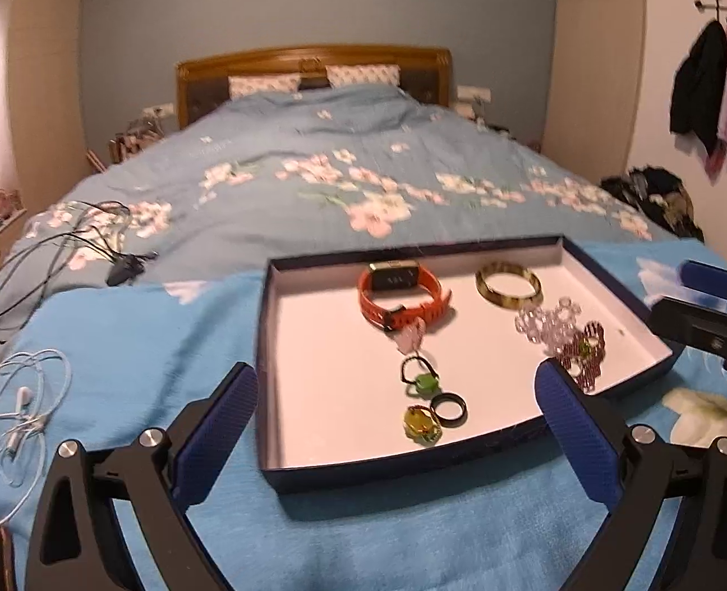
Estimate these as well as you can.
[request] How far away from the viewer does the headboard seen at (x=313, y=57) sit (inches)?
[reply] about 68 in
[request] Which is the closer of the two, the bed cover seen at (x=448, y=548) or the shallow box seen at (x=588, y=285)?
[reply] the bed cover
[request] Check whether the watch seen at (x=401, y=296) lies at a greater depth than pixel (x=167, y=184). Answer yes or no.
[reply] no
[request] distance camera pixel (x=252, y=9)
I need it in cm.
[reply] about 155 cm
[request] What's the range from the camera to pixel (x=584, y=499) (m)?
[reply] about 0.14 m
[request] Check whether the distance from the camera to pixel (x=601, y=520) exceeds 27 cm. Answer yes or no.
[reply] no
